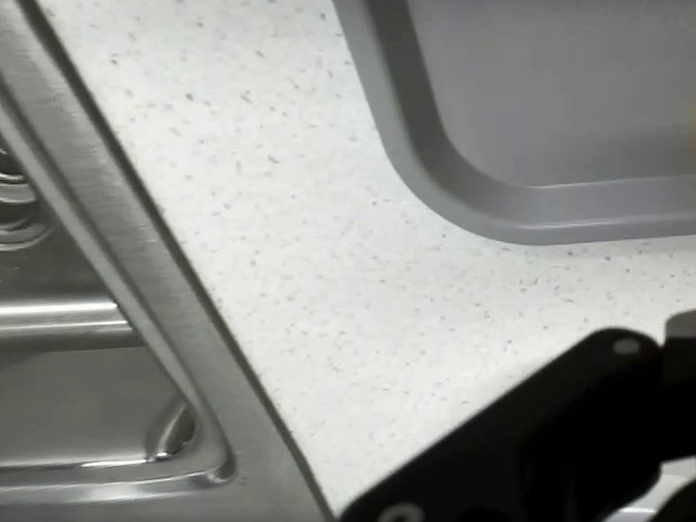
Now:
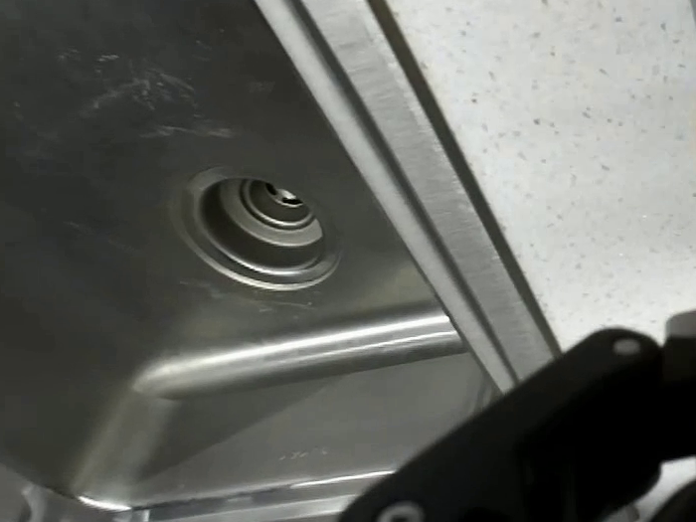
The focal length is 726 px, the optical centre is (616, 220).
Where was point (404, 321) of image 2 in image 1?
[125, 302]
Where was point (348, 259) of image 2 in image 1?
[64, 228]
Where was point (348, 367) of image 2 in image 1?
[54, 344]
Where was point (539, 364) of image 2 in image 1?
[219, 363]
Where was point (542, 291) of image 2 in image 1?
[217, 284]
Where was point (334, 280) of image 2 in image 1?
[46, 247]
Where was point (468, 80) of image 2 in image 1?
[107, 38]
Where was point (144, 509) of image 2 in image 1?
out of view
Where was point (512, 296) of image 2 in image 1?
[181, 286]
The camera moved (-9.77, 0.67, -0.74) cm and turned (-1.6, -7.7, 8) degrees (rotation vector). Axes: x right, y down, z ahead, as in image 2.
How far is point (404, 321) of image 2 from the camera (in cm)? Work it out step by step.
In image 1: (125, 302)
Lens distortion: small
With the camera's turn undone = (125, 302) rotated by (1.6, 7.7, -8) degrees = (270, 332)
Disparity in x = 270 - 404 = -134 px
Pixels from centre = 270 - 616 = -346 px
Depth = (focal length * move right - pixels from centre * move ahead) / disparity = (726 * (-9.77) - (-346) * (-0.74)) / (-134) = (-7093.02 - 256.04) / (-134) = -7349.06 / (-134) = 54.8 cm
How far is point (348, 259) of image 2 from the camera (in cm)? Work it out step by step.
In image 1: (64, 228)
Lens distortion: small
With the camera's turn undone = (64, 228) rotated by (1.6, 7.7, -8) degrees = (209, 272)
Disparity in x = 209 - 348 = -139 px
Pixels from centre = 209 - 616 = -407 px
Depth = (focal length * move right - pixels from centre * move ahead) / disparity = (726 * (-9.77) - (-407) * (-0.74)) / (-139) = (-7093.02 - 301.18) / (-139) = -7394.2 / (-139) = 53.2 cm
